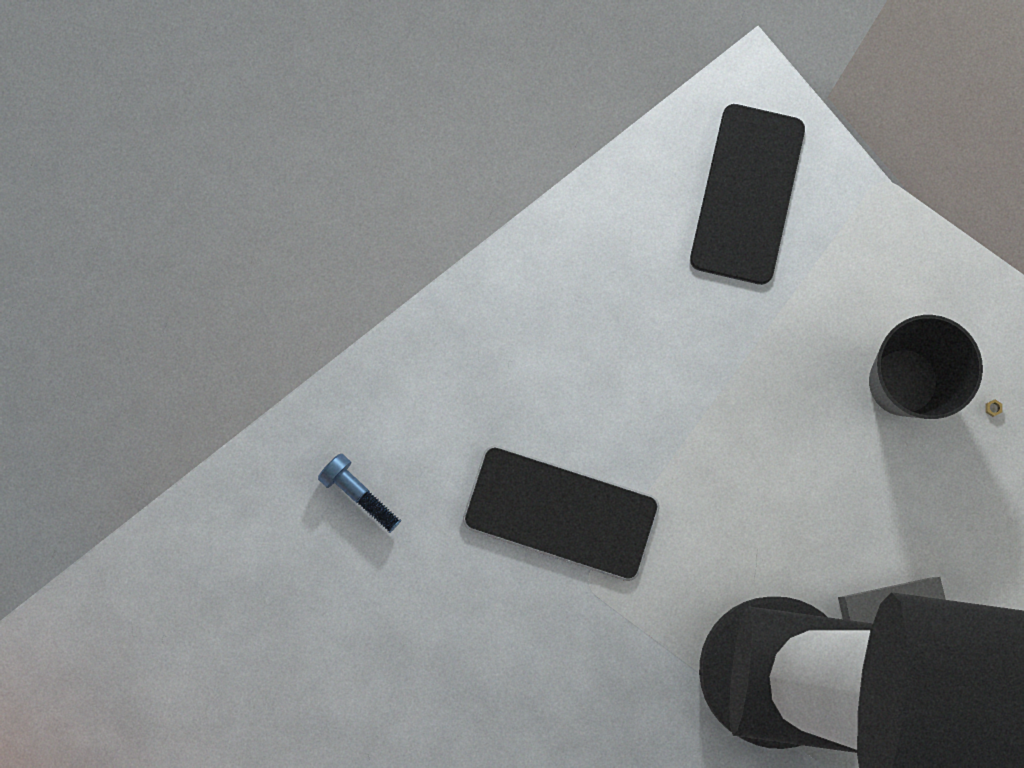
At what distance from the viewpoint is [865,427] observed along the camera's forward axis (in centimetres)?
144.1

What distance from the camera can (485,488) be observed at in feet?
4.678

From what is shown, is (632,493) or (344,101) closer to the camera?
(632,493)

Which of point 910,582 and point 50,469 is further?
point 50,469

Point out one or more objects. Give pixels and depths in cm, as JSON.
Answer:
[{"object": "phone", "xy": [561, 513], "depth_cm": 142.3}]

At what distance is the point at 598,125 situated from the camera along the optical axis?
7.610 ft

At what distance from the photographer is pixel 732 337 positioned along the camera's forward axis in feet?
4.763

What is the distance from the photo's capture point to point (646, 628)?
1418mm

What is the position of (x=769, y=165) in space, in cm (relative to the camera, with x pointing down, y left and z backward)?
(-19.2, -22.6, -146.3)

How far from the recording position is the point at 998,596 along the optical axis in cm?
142.1

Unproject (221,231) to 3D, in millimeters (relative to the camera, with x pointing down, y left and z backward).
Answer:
(-210, 401, -2300)

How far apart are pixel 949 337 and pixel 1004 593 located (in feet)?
0.749

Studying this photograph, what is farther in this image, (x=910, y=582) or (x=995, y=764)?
(x=910, y=582)

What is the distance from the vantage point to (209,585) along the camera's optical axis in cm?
142.4

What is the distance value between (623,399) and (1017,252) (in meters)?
0.894

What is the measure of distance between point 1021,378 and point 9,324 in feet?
4.622

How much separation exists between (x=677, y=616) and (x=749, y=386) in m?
0.208

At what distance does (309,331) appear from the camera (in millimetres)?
2282
